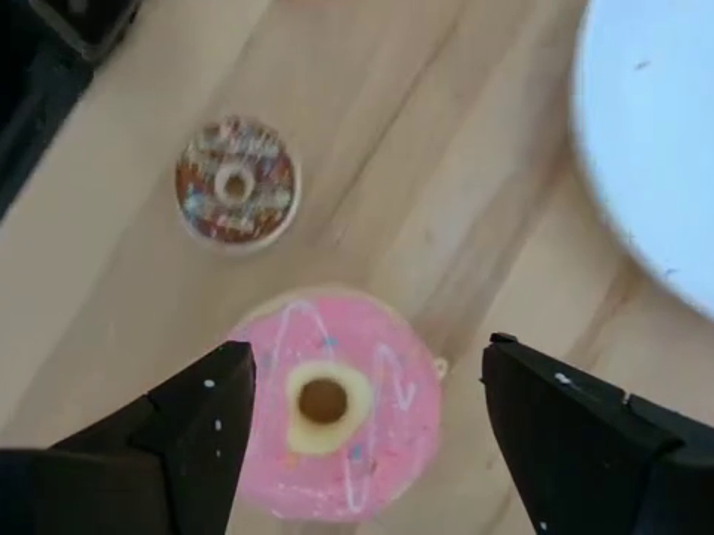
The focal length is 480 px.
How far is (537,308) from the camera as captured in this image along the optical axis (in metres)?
0.196

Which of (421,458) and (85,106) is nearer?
(421,458)

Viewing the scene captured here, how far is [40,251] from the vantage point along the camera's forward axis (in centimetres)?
18.1

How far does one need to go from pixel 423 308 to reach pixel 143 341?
0.110m

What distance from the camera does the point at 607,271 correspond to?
19.9cm

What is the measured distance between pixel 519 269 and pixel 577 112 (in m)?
0.062

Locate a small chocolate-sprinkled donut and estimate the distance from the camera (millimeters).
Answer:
(234, 182), 172 millimeters

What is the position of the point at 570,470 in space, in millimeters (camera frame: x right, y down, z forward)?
(33, 31, 76)

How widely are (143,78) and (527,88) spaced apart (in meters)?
0.154

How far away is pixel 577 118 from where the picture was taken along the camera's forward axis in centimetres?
18.4

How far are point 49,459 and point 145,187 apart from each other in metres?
0.167

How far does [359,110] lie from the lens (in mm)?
194

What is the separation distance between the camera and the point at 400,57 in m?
0.196

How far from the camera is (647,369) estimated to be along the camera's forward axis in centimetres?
19.9

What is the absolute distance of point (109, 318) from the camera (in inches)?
7.18

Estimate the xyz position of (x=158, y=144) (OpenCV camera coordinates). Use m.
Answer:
(-0.079, -0.049, 0.187)

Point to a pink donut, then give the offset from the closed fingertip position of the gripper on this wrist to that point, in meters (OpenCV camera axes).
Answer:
[327,401], offset (-0.013, 0.030, 0.065)

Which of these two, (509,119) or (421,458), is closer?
(421,458)
